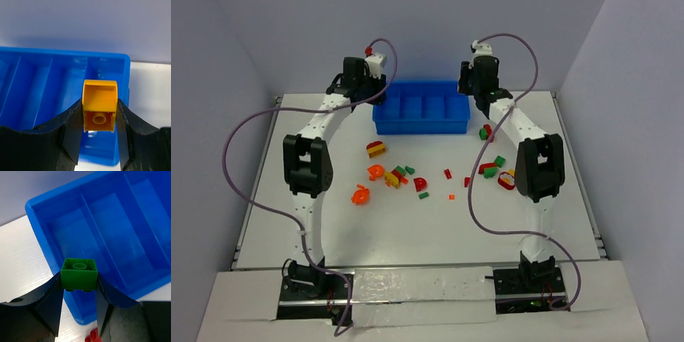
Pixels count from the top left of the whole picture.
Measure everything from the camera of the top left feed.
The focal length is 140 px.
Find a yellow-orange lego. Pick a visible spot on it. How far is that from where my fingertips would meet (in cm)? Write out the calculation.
Where the fingertips would meet: pixel (100, 102), depth: about 14.9 cm
Yellow-orange lego: pixel (99, 98), depth: about 13.2 cm
Forward = object depth - fingertip depth = 13.2 - 14.9 = -1.7 cm
Right of the fingertips: about 0.0 cm
Down from the fingertips: about -0.6 cm
Total distance = sqrt(forward^2 + right^2 + down^2) = sqrt((-1.7)^2 + 0.0^2 + (-0.6)^2) = 1.8 cm
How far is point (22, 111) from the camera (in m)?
0.34
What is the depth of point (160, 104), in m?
0.32
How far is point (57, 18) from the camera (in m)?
0.26
